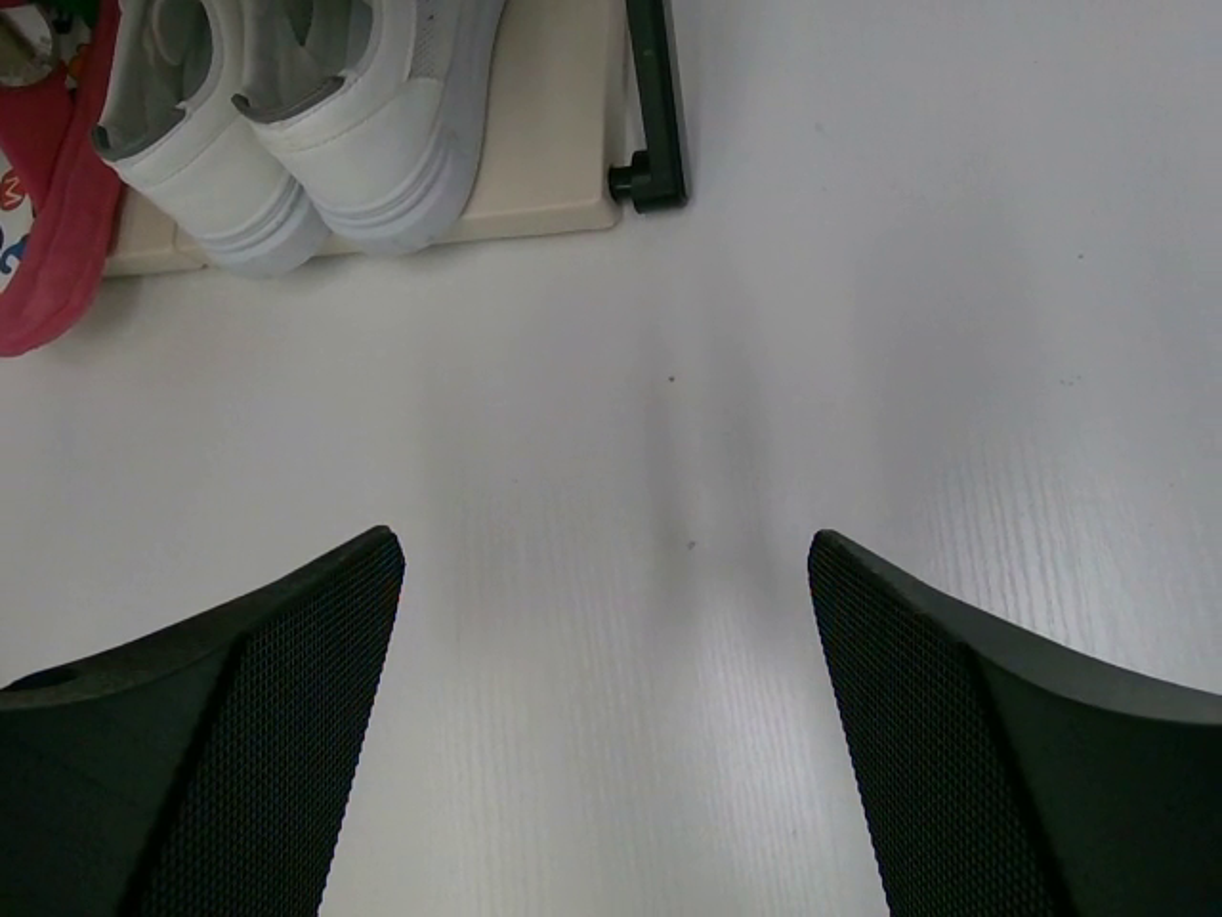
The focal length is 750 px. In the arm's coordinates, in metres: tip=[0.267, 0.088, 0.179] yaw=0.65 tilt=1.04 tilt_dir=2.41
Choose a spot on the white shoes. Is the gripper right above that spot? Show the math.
White shoes: pixel (308, 115)
Where the gripper would land: (729, 554)
Gap right in the image ≈ -0.117 m
Gap up in the image ≈ 0.142 m
Image right, in the arm's axes = (cos(yaw), sin(yaw)) = (cos(0.65), sin(0.65)) = (0.796, 0.605)
Image up, in the arm's axes = (-sin(yaw), cos(yaw)) = (-0.605, 0.796)
Move = gap right × image right + gap up × image up = -0.117 × (0.796, 0.605) + 0.142 × (-0.605, 0.796) = (-0.179, 0.042) m
Target = tip + move = (0.267, 0.088) + (-0.179, 0.042) = (0.088, 0.130) m
Length of the move = √((-0.179)² + 0.042²) = 0.184 m
Lined up (within 0.02 m)? 0.184 ≥ 0.02, so no
